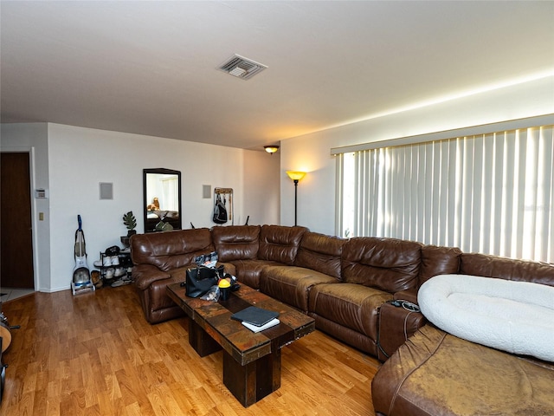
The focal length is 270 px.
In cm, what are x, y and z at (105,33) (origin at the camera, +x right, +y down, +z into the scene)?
(-107, -109, 165)

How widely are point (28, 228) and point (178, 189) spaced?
2211 millimetres

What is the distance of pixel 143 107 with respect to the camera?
3043mm

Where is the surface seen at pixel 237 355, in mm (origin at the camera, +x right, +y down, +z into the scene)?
(-236, 885, 1589)

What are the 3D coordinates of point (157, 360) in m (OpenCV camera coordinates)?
(-1.01, 1.29, 2.24)

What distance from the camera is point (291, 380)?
203 centimetres

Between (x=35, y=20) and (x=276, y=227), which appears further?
(x=276, y=227)

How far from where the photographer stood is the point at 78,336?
264 centimetres

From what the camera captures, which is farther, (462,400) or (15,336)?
(15,336)

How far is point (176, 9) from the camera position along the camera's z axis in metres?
1.42

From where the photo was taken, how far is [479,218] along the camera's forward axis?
8.58 ft

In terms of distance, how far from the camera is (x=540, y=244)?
2277mm

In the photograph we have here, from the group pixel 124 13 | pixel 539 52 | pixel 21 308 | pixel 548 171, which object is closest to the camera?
pixel 124 13

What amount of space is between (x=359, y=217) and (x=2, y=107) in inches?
179

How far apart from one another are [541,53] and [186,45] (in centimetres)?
250

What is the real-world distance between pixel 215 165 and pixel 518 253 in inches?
187

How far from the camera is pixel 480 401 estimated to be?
3.80ft

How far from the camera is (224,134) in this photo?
4.40 meters

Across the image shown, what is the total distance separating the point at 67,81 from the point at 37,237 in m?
2.71

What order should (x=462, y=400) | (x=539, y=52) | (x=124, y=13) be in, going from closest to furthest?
(x=462, y=400) < (x=124, y=13) < (x=539, y=52)

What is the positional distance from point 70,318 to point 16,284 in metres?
1.84

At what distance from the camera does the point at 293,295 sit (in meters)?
3.00

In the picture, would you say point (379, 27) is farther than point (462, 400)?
Yes
